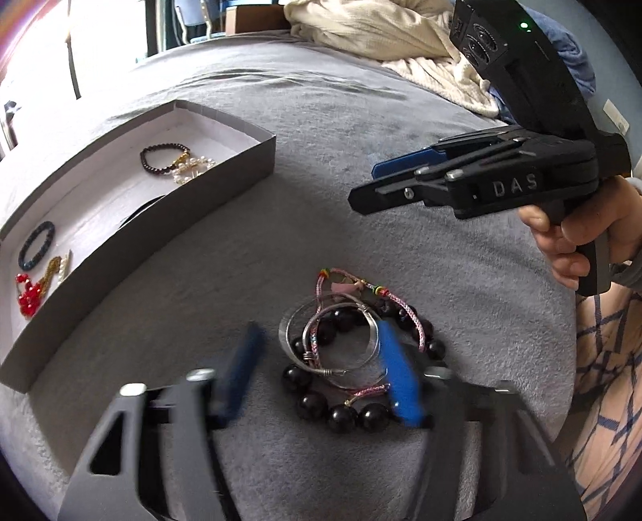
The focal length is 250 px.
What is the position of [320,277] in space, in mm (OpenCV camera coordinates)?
(0, 7, 146)

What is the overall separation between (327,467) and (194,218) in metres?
0.168

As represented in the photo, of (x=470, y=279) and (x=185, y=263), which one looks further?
(x=470, y=279)

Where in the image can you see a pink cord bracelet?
(401,304)

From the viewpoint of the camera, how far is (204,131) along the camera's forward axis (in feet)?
0.729

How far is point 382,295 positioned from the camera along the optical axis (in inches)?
5.74

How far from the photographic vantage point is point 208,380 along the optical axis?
0.228ft

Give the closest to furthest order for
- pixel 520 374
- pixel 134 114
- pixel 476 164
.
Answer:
pixel 476 164, pixel 520 374, pixel 134 114

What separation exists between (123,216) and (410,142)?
32.5 cm

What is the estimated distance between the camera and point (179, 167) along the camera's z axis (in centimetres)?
18.0

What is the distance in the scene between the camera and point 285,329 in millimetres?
124

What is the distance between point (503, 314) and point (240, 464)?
0.622ft

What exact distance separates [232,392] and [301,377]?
0.041 m

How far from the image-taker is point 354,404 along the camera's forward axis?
10.1 cm

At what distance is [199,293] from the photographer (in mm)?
129

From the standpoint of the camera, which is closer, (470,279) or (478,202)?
(478,202)

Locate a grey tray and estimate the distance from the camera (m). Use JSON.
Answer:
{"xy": [160, 224], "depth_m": 0.128}

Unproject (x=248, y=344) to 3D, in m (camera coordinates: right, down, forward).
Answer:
(-0.028, 0.031, 0.089)

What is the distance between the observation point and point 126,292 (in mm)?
119

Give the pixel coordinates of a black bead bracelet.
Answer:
(341, 417)
